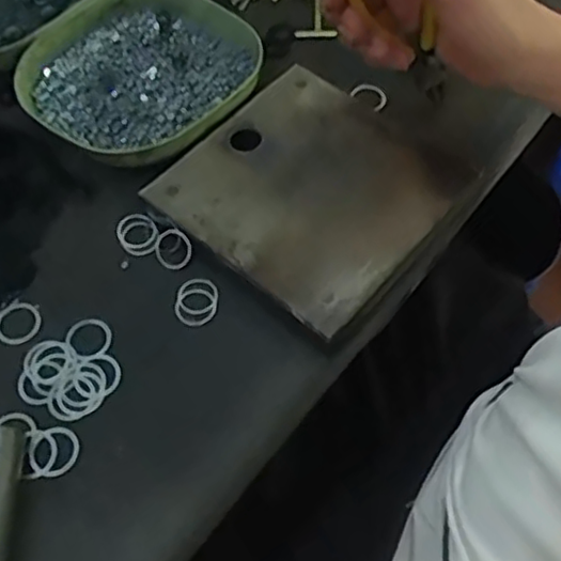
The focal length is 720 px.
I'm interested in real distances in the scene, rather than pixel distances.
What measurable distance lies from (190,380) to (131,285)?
0.232 feet

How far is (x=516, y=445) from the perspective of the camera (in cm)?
38.5

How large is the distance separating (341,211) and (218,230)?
0.240ft

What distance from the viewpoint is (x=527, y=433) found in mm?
377

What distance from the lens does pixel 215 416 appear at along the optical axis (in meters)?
0.38

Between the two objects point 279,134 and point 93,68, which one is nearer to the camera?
point 279,134

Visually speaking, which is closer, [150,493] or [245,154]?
[150,493]

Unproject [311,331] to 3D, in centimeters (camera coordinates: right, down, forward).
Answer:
(1.7, 2.8, 39.4)

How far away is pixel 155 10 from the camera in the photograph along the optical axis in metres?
0.52

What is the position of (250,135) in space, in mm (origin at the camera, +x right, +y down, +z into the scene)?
(-19, -93, 460)

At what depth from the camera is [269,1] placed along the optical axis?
56.7 cm

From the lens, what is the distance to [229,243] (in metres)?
0.41

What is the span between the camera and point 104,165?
0.44 m

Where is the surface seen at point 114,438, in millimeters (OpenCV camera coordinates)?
(-86, 82, 378)

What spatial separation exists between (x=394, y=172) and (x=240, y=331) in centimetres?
13.5

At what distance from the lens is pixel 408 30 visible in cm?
43.6

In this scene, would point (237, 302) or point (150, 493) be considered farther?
point (237, 302)

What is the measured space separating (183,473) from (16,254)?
170 mm

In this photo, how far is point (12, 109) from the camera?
48.5 centimetres

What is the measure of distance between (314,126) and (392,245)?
0.10m

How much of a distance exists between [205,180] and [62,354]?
0.13m

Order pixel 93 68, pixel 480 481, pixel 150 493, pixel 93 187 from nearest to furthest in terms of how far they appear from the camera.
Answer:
1. pixel 150 493
2. pixel 480 481
3. pixel 93 187
4. pixel 93 68

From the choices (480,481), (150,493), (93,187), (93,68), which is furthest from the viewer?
(93,68)
